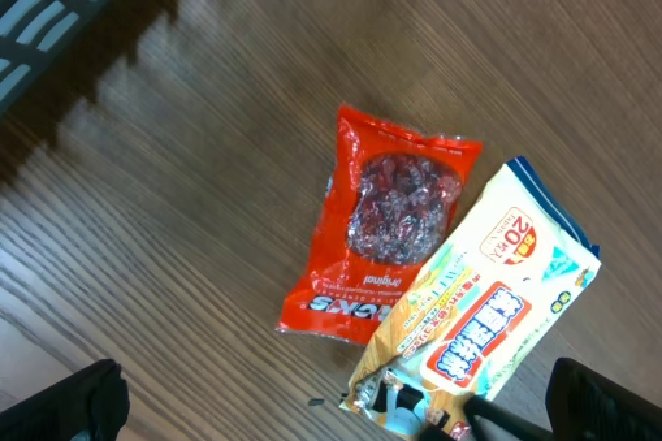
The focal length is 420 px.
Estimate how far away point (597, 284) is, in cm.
36.2
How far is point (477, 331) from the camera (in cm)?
30.0
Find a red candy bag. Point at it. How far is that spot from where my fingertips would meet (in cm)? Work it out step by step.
Where the fingertips would meet: at (334, 381), depth ≈ 9.5 cm
Red candy bag: at (402, 172), depth ≈ 27.7 cm
Forward = object depth − fingertip depth = 27.7 − 9.5 = 18.2 cm
Right of the fingertips ≈ 4.3 cm
Down from the fingertips ≈ -7.3 cm
Distance = √(forward² + right² + down²) = √(18.2² + 4.3² + (-7.3)²) = 20.1 cm
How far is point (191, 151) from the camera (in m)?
0.28
